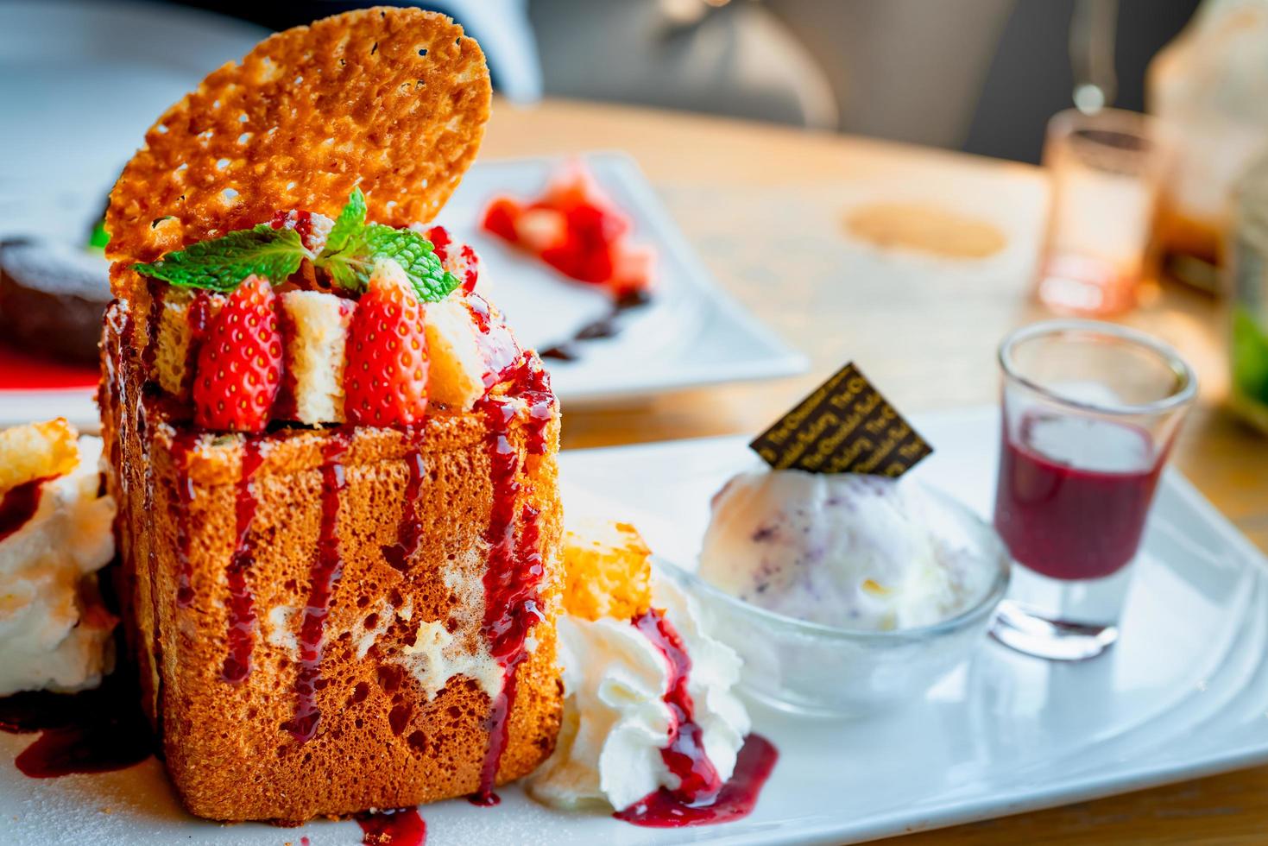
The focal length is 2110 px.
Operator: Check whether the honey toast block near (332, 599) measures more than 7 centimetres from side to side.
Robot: Yes
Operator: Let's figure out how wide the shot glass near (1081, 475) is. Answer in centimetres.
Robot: 4.4 centimetres
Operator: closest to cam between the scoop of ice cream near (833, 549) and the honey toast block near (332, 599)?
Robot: The honey toast block
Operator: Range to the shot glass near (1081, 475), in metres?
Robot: 0.581 metres
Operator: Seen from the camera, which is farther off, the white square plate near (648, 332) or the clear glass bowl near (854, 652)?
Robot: The white square plate
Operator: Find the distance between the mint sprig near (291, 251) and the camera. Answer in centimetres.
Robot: 47.2 centimetres
